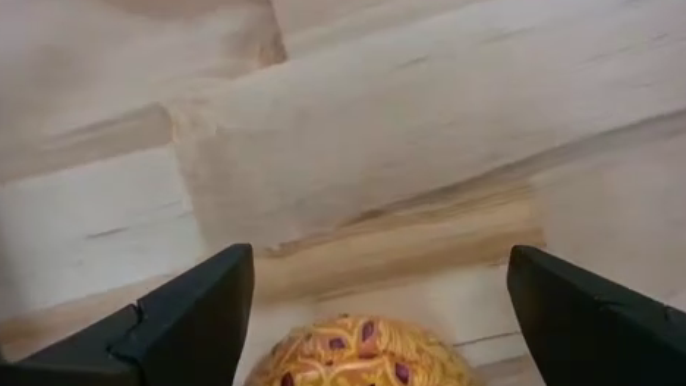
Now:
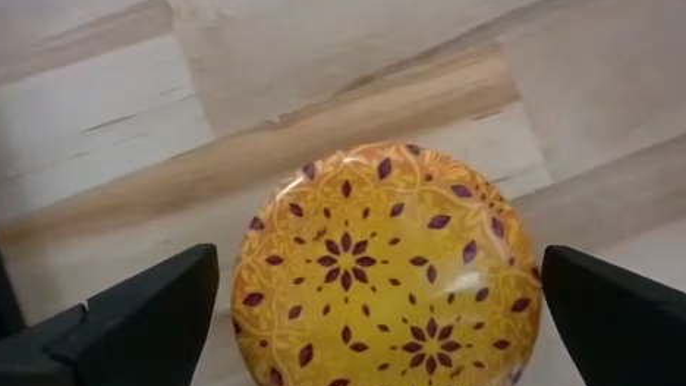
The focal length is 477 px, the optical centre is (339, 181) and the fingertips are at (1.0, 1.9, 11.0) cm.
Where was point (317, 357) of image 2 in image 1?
out of view
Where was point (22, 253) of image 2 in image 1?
[20, 351]
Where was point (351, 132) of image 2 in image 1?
[355, 268]
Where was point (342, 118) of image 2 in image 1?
[345, 252]
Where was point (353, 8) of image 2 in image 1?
[368, 131]
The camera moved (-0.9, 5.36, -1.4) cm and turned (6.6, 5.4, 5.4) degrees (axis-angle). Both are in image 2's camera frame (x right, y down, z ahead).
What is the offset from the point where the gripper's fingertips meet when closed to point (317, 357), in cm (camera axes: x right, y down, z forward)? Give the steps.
Match in image 1: out of view, so can't triangulate
Depth by eye ~ 9.0 cm
Right of the camera = (x - centre x) * depth / focal length = (317 - 339) * 9.0 / 477 = -0.4 cm
Down from the camera = (y - centre y) * depth / focal length = (357 - 181) * 9.0 / 477 = 3.3 cm
Offset = (right, down, depth) - fingertips = (-0.4, 3.3, 9.0) - (1.0, 1.9, 11.0) = (-1.4, 1.4, -2.0) cm
Between the fingers? yes
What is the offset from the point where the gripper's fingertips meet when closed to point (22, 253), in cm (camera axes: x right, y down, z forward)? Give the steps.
Match in image 1: (20, 351)
Lens distortion: small
Corrected for the turn = (20, 351) rotated by (-6.6, -5.4, -5.4) degrees = (-48, 467)
Shift in y = 467 - 253 = 214 px
Pixels from centre = 467 - 181 = 286 px
Depth = (focal length * move down - pixels from centre * move ahead) / shift = (477 * 5.36 - 286 * (-1.4)) / 214 = (2556.72 - (-400.4)) / 214 = 2957.12 / 214 = 13.8 cm
Right of the camera = (x - centre x) * depth / focal length = (22 - 339) * 13.8 / 477 = -9.2 cm
Down from the camera = (y - centre y) * depth / focal length = (253 - 181) * 13.8 / 477 = 2.1 cm
Offset = (right, down, depth) - fingertips = (-9.2, 2.1, 13.8) - (1.0, 1.9, 11.0) = (-10.2, 0.2, 2.8) cm
Between the fingers? no
